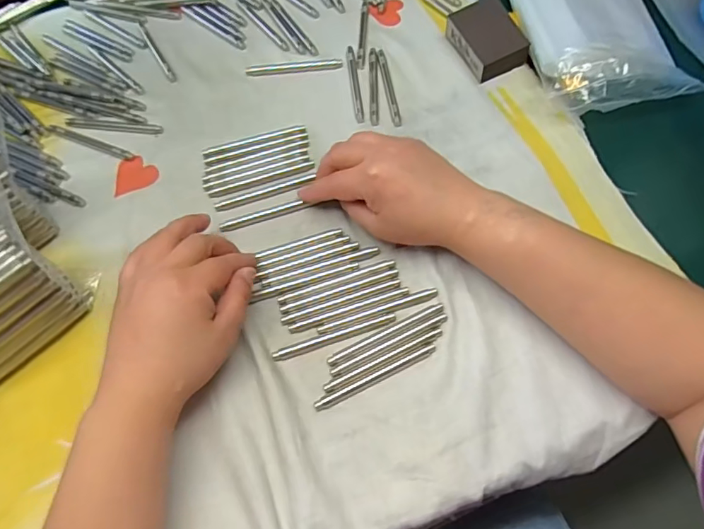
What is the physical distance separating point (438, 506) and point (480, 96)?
1.153 ft

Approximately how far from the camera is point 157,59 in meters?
0.506

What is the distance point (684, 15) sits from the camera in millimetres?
504

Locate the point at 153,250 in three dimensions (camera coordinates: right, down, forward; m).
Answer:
(-0.136, -0.010, 0.340)

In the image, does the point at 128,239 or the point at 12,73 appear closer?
the point at 128,239

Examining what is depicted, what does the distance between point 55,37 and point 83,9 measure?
47 millimetres

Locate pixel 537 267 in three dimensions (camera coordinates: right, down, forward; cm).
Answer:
(12.5, 0.2, 33.5)

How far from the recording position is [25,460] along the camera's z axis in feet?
1.133

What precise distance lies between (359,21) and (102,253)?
0.341 m

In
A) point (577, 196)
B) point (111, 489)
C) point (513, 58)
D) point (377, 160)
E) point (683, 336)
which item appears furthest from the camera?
point (513, 58)

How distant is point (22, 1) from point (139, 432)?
0.523 meters

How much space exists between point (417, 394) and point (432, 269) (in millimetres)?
98

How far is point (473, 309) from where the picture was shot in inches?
14.66

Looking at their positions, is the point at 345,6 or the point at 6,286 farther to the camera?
the point at 345,6

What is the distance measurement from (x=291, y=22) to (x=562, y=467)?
18.79 inches

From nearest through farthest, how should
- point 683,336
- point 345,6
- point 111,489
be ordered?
point 111,489, point 683,336, point 345,6

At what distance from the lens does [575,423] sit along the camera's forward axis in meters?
0.336

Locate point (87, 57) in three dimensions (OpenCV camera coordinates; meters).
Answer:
(-0.270, -0.211, 0.507)

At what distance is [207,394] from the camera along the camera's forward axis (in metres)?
0.350

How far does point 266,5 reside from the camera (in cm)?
53.3

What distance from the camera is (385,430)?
336mm

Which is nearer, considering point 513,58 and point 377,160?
point 377,160

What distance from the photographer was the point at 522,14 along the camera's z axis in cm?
49.1
